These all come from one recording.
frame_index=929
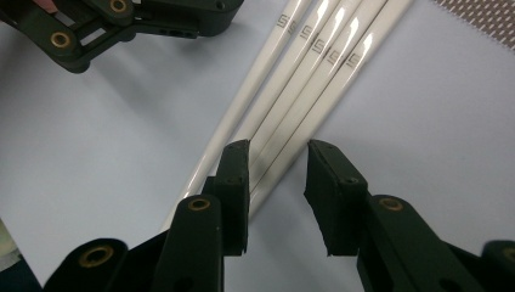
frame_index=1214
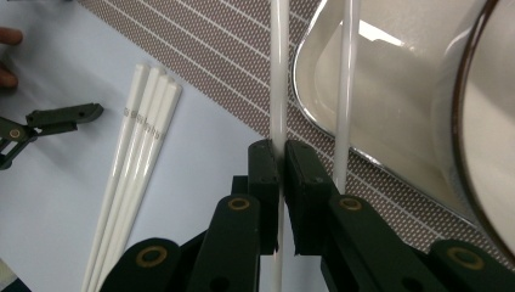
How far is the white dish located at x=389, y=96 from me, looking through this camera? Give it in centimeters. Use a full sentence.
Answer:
The photo places the white dish located at x=389, y=96 at a depth of 12.5 cm.
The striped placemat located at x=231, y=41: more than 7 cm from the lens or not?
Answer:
yes
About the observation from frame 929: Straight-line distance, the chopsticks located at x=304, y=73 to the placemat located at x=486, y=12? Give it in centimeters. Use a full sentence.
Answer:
The placemat located at x=486, y=12 lies at a distance from the chopsticks located at x=304, y=73 of about 6.5 cm.
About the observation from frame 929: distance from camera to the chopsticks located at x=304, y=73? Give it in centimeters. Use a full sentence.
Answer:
The chopsticks located at x=304, y=73 lie at roughly 10.7 cm from the camera.
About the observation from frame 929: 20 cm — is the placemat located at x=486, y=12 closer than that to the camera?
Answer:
yes
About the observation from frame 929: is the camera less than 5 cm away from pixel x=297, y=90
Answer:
no
